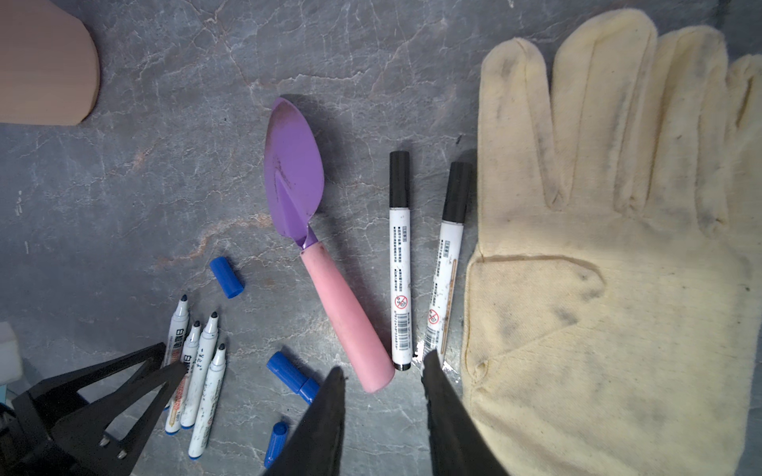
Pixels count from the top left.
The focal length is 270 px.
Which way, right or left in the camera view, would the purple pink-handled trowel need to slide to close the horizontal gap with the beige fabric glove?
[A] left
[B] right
B
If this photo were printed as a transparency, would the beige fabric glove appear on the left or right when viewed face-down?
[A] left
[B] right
A
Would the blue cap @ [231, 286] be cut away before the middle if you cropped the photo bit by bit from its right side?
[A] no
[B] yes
A
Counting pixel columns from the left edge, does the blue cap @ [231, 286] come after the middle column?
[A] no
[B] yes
A
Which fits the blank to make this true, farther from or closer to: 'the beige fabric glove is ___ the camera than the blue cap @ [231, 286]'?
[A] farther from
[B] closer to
B
